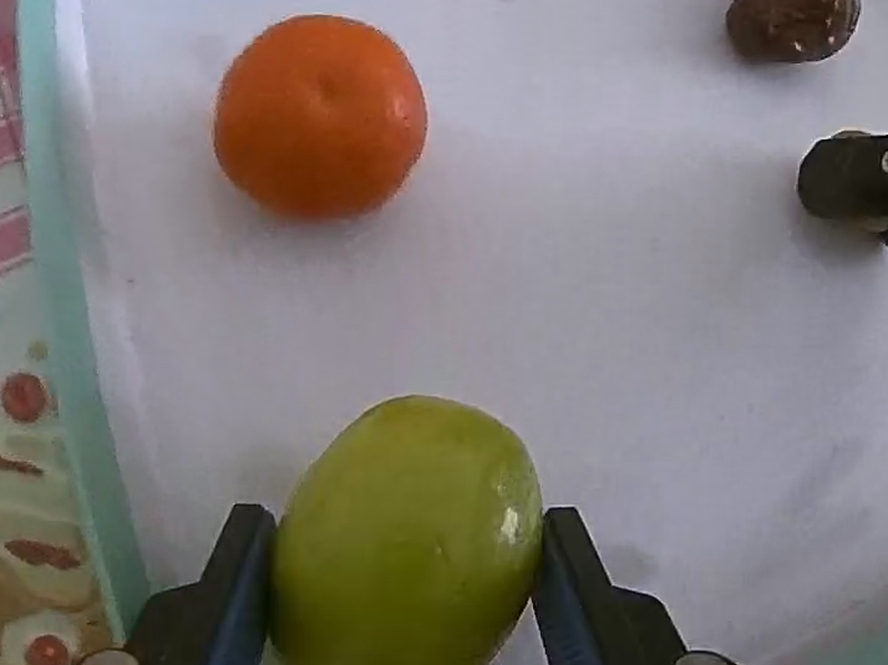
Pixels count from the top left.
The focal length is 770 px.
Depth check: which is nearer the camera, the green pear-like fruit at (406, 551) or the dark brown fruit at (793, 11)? The green pear-like fruit
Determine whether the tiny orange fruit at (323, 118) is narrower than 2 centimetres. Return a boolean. False
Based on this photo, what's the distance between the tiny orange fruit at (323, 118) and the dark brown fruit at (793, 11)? About 13.2 centimetres
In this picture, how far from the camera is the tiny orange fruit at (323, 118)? About 12.6 centimetres
